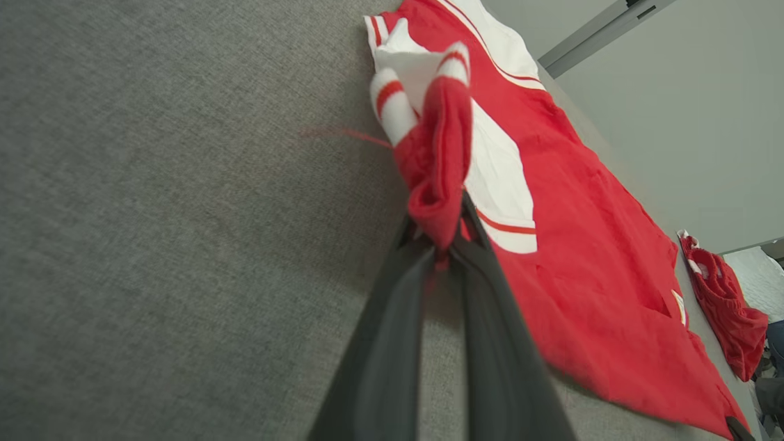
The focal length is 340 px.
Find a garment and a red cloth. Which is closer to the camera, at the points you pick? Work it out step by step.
Garment: at (584, 248), depth ≈ 24.3 cm
Red cloth: at (739, 323), depth ≈ 40.6 cm
Compare the depths: 24.3 < 40.6
Closer: garment
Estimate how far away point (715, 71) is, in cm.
66.9
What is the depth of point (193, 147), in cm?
11.6
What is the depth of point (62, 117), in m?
0.096
